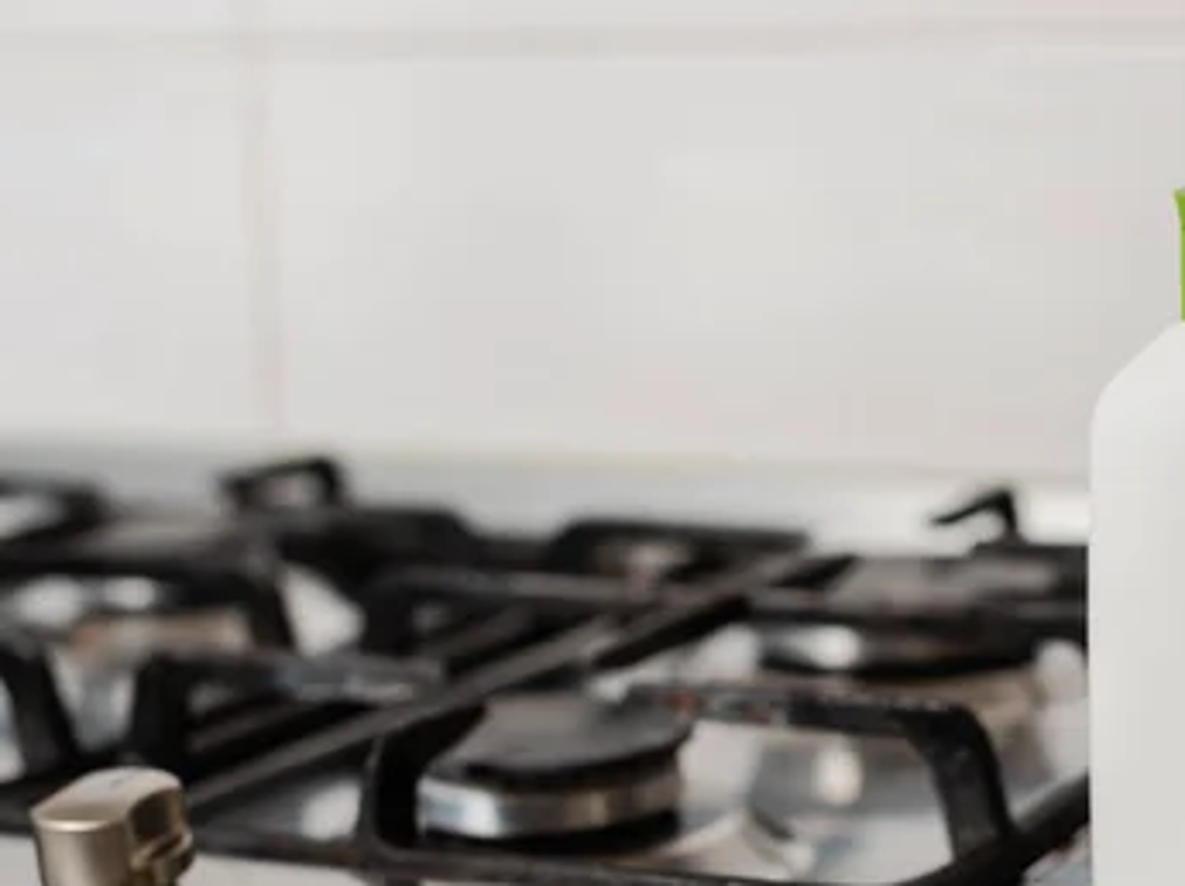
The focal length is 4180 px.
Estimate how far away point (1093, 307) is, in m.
1.274
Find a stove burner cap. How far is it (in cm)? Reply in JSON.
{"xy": [891, 654], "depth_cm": 112.4}
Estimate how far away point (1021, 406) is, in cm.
129.5
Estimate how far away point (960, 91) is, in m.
1.277
